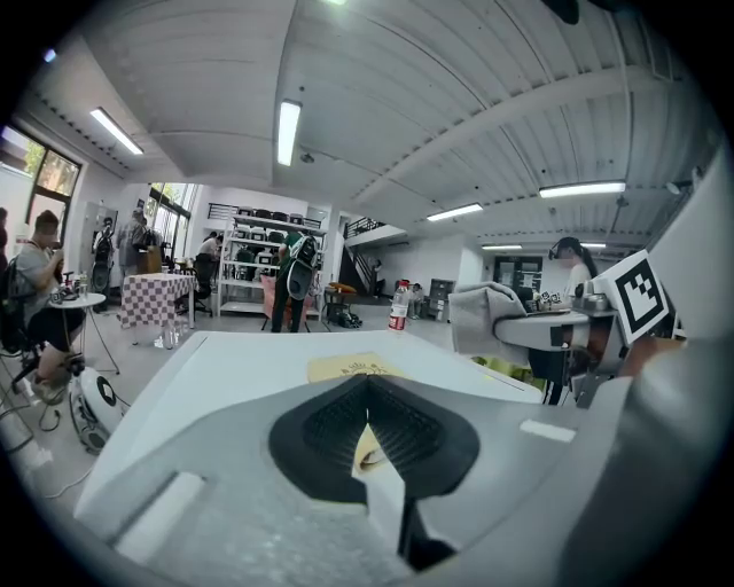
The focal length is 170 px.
The book seen at (351, 368) — depth? Measure in meters.
The book seen at (351, 368) appears at a camera distance of 0.32 m.
Is it the case that point (514, 350) lies farther from the camera than point (416, 185)? (yes/no)
No
What's the z-distance of point (301, 146) from the camera? Measure in meters.
The depth of point (301, 146) is 2.19 m.
